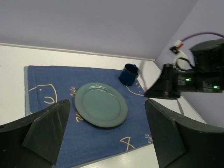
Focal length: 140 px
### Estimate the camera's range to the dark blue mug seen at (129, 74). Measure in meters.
About 0.666 m

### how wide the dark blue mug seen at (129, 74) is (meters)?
About 0.082 m

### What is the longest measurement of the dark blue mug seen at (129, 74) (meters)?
About 0.121 m

